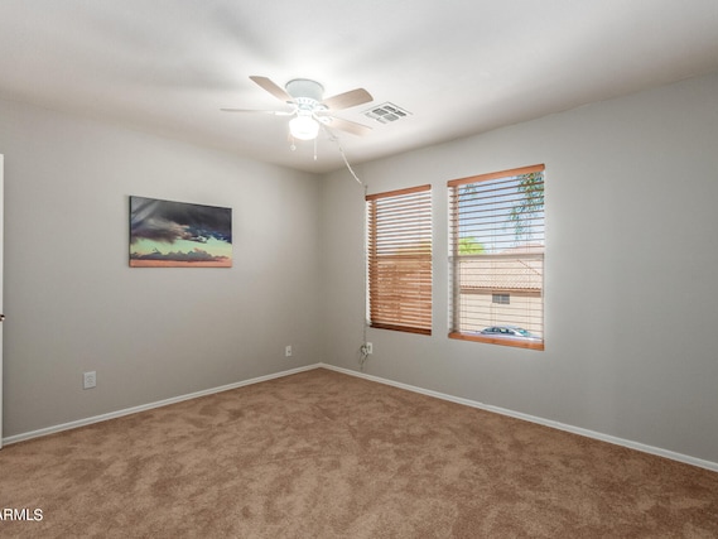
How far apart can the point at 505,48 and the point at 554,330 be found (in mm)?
2083

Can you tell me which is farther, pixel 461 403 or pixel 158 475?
pixel 461 403

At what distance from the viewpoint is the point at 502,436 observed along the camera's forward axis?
2.97 metres

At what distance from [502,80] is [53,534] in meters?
3.50

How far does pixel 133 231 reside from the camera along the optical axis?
11.4 feet

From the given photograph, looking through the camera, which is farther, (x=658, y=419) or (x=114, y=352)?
(x=114, y=352)

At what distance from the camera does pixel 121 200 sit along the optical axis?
340 centimetres

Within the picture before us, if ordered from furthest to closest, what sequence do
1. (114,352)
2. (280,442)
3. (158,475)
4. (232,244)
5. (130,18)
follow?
(232,244)
(114,352)
(280,442)
(158,475)
(130,18)

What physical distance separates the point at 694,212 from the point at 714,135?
48 cm

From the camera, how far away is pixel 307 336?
194 inches

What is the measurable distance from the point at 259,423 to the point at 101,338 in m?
1.51

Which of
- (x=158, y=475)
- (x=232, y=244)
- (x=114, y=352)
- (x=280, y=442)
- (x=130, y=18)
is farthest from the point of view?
(x=232, y=244)

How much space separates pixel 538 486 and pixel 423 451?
74 cm

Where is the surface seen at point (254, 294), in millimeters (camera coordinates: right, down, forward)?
(-1165, 282, 4385)

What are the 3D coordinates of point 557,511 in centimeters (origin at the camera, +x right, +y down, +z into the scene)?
(102, 125, 204)

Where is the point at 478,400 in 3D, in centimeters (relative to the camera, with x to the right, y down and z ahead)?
(109, 119, 359)

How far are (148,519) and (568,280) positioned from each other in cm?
312

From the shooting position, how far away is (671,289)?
2615mm

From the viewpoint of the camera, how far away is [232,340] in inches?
165

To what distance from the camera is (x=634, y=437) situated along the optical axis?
2.76 metres

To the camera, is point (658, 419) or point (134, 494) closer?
point (134, 494)

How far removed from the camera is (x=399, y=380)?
4235 mm

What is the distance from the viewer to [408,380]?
415cm
